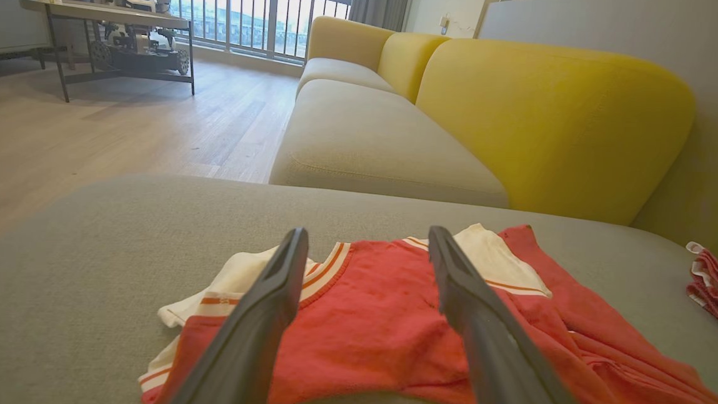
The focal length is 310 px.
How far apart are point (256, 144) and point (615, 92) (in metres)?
1.284

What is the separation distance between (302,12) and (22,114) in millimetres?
2309

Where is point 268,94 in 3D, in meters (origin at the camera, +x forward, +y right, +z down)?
(2.126, -0.645, -0.761)

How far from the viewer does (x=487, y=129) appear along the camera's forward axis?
0.854m

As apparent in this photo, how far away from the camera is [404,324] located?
22.7 cm

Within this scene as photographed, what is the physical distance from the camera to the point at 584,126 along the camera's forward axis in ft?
1.909

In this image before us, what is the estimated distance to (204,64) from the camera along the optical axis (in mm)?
2582

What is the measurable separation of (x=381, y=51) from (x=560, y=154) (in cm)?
192.1

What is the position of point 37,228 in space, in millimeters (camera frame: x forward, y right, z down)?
(298, -326, 28)

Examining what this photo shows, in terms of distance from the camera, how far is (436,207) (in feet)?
1.546

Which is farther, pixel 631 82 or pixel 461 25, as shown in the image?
pixel 461 25

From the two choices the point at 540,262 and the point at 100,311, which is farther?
the point at 540,262

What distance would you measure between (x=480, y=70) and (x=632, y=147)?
497 mm

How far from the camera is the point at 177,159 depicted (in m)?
1.136

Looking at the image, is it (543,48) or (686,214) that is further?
(543,48)

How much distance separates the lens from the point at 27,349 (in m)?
0.195

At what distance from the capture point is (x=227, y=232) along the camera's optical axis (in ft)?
1.071

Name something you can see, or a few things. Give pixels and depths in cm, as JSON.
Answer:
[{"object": "yellow sofa", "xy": [553, 116], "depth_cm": 63.4}, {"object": "balcony railing", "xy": [259, 9], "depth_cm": 272.1}]
